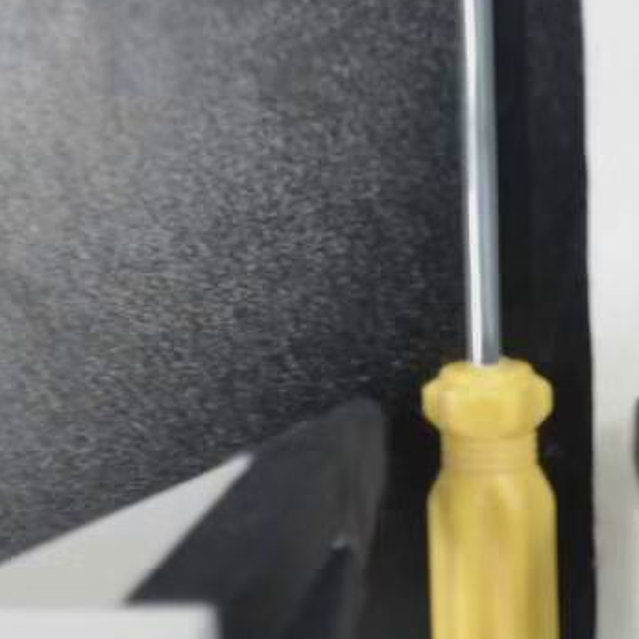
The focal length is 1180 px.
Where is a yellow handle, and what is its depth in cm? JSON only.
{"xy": [492, 505], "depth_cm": 14.1}
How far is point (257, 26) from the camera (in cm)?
15.7
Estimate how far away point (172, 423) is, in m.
0.172
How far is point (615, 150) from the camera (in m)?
0.159
